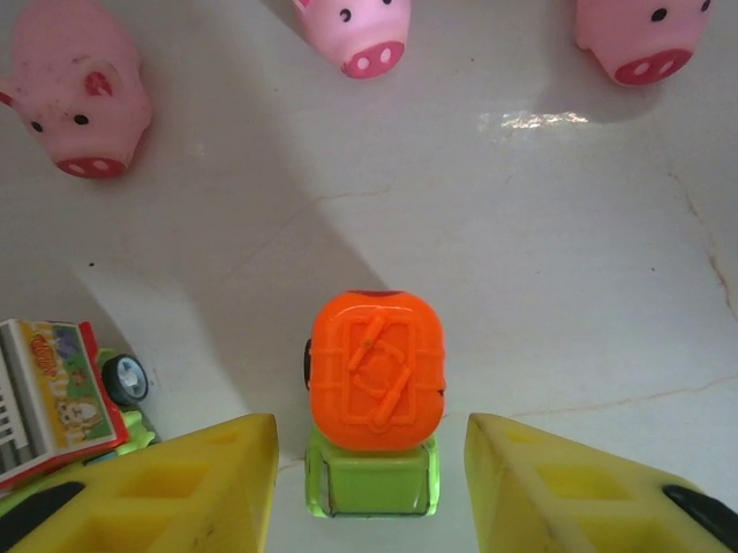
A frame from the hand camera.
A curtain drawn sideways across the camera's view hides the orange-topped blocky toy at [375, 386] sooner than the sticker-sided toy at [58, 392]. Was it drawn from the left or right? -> right
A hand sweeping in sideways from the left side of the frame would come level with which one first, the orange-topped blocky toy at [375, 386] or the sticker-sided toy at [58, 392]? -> the sticker-sided toy
